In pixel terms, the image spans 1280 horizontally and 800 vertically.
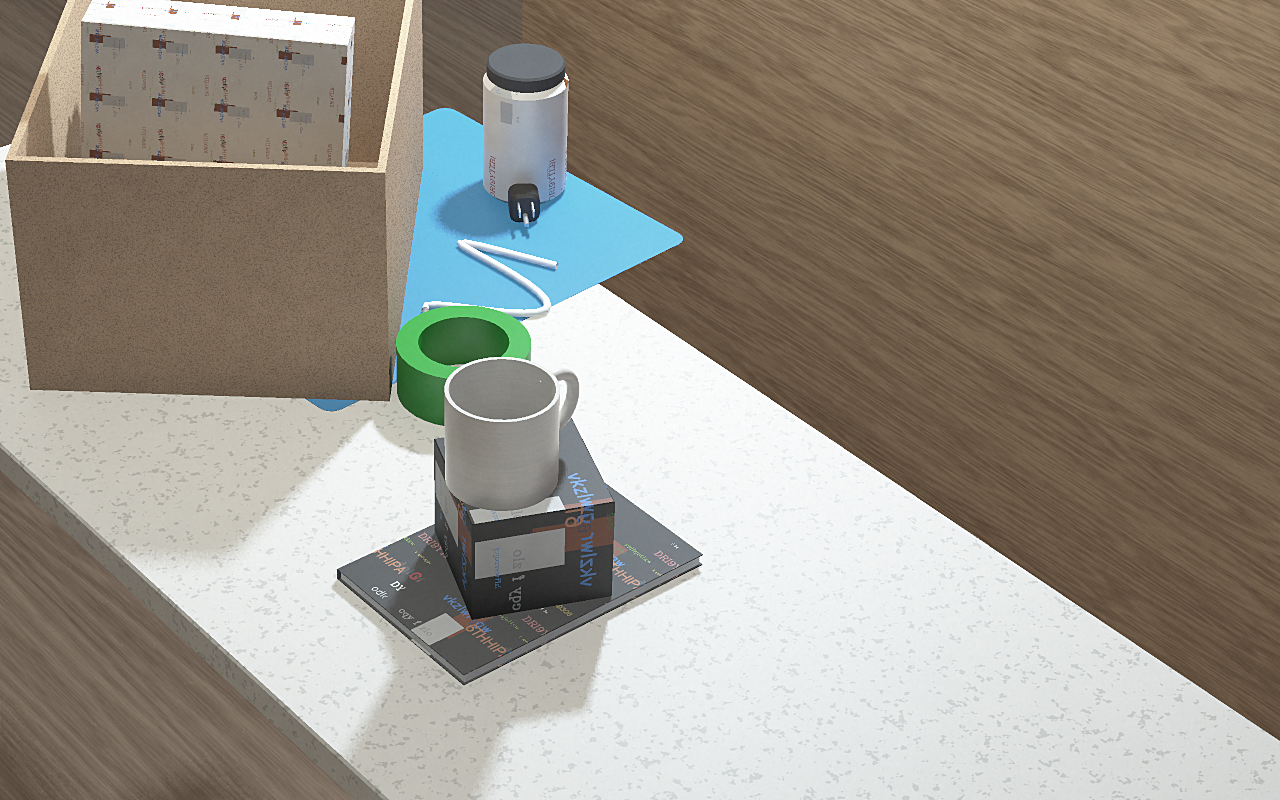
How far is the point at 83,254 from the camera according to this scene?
2.254 meters

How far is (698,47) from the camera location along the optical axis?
2.828 meters

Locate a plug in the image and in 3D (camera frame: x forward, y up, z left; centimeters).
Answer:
(524, 203), at (256.5, 18.1, 10.6)

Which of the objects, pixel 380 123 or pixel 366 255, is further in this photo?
pixel 380 123

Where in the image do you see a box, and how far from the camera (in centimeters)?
(215, 84), 229.2 centimeters

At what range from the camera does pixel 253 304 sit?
2.280m

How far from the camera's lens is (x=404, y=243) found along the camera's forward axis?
244.4 centimetres

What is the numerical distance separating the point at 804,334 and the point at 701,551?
2.342 feet

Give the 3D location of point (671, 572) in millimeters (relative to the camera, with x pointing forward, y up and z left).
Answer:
(2146, -133, -24)

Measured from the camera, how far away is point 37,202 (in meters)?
2.226

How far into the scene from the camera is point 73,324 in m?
2.292

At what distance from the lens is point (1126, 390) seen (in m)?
2.517

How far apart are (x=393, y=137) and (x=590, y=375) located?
10.55 inches

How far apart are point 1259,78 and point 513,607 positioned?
750 mm

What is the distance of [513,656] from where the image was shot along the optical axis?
206.3 cm

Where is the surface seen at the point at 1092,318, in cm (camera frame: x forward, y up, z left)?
(251.9, 7.4, -40.8)

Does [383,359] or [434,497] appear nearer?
[434,497]

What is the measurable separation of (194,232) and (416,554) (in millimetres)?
328

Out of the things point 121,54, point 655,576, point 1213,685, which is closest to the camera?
point 655,576
